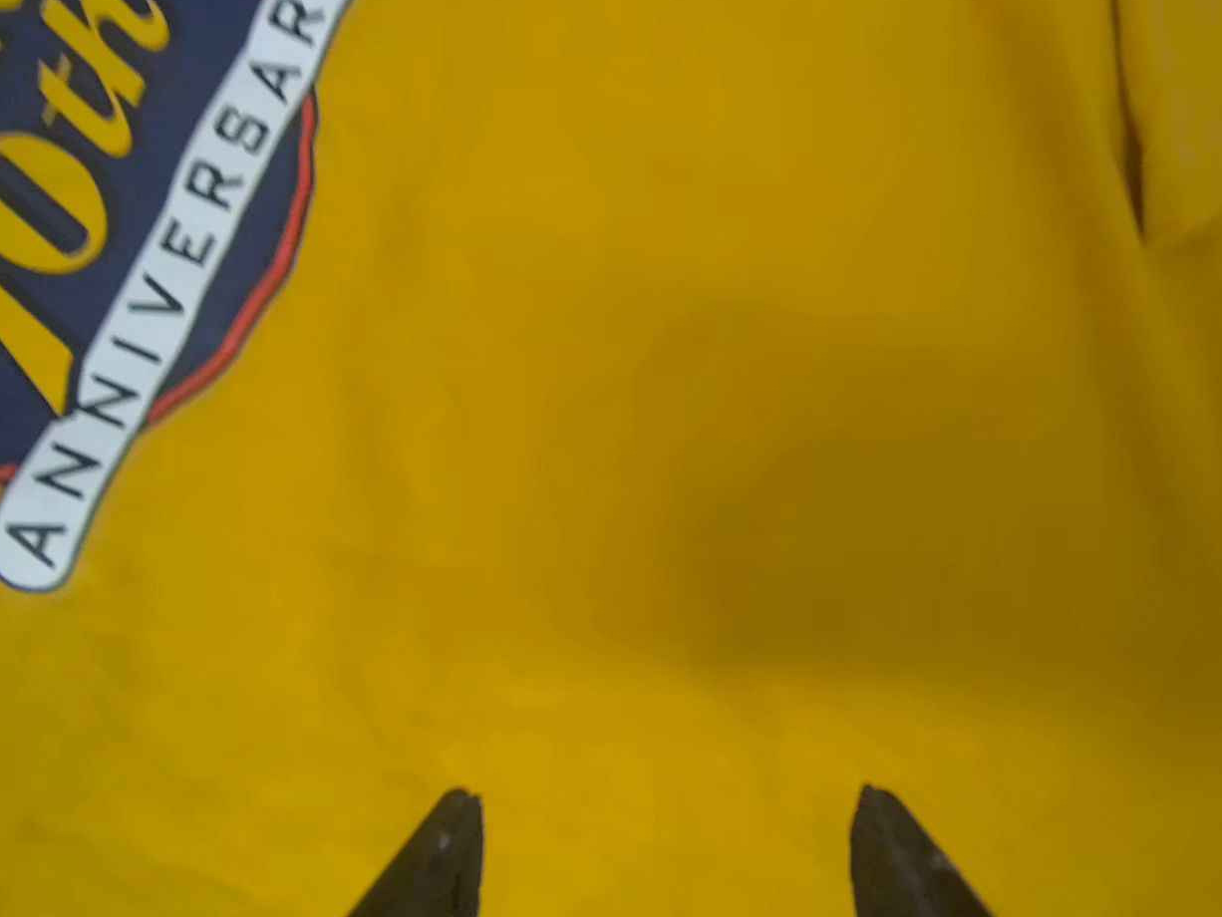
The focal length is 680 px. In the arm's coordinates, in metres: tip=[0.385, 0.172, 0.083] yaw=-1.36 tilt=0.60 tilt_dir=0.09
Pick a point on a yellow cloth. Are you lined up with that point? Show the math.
Yellow cloth: at (787, 429)
Spot straight below the gripper: (629, 699)
Error right in the picture: about 0.041 m
Error up in the picture: about 0.062 m
Picture right, in the arm's axes = (cos(yaw), sin(yaw)) = (cos(-1.36), sin(-1.36)) = (0.209, -0.978)
Picture up, in the arm's axes = (-sin(yaw), cos(yaw)) = (0.978, 0.209)
Move = error right * picture right + error up * picture up = 0.041 * (0.209, -0.978) + 0.062 * (0.978, 0.209) = (0.069, -0.027) m
Target = tip + move = (0.385, 0.172) + (0.069, -0.027) = (0.454, 0.145) m
Length of the move = sqrt(0.069^2 + (-0.027)^2) = 0.074 m
Lined up (within 0.02 m)? 0.074 >= 0.02, so no
